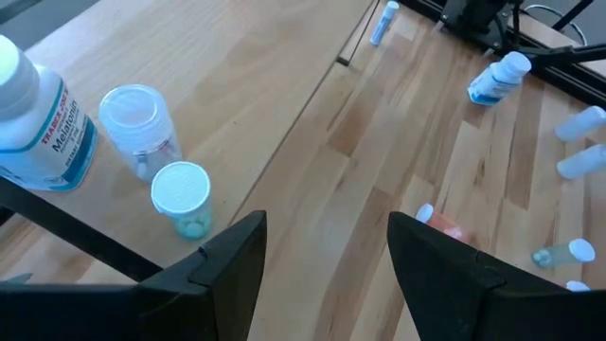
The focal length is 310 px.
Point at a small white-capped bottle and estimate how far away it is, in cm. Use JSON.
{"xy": [182, 193], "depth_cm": 14.1}
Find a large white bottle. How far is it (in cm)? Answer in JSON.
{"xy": [38, 124], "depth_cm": 14.4}
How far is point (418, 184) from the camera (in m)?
0.422
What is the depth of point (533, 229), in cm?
42.9
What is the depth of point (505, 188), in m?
0.449
